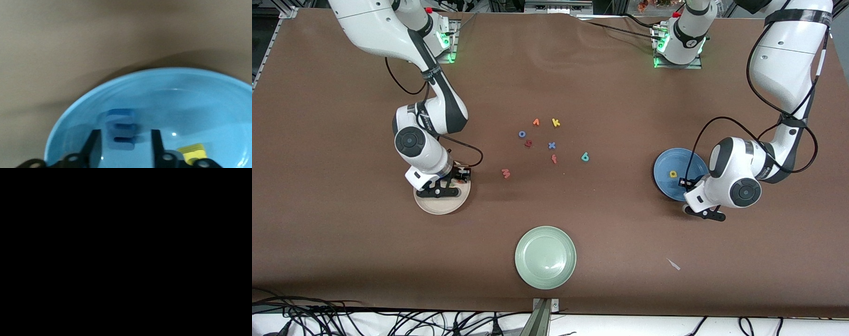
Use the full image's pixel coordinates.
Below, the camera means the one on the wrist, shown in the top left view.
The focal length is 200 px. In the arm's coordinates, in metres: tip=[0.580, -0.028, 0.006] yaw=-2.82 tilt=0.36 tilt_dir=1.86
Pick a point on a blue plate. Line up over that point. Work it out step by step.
Blue plate: pixel (241, 93)
Going straight down, the gripper lands at: (125, 138)
Offset right in the picture ≈ 0.085 m
Offset up in the picture ≈ 0.044 m
Picture right, in the arm's axes = (cos(yaw), sin(yaw)) = (cos(-2.82), sin(-2.82)) = (-0.949, -0.316)
Picture up, in the arm's axes = (-sin(yaw), cos(yaw)) = (0.316, -0.949)
Move = offset right · picture right + offset up · picture up = 0.085 · (-0.949, -0.316) + 0.044 · (0.316, -0.949) = (-0.067, -0.069) m
Goal = tip + move = (0.580, -0.028) + (-0.067, -0.069) = (0.513, -0.097) m
Length of the move = √((-0.067)² + (-0.069)²) = 0.096 m
Already lined up (within 0.02 m)? 0.096 ≥ 0.02, so no
